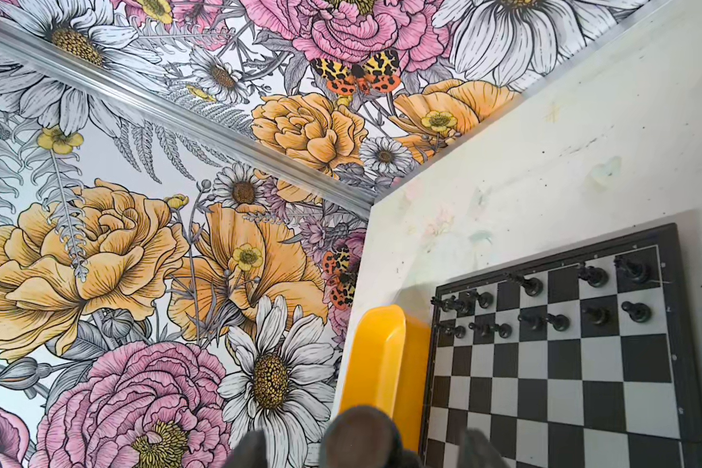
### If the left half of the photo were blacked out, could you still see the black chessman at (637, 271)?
Yes

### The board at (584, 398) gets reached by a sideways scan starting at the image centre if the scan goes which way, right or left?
Right

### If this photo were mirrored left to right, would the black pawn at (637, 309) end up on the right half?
No

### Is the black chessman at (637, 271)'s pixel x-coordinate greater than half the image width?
Yes

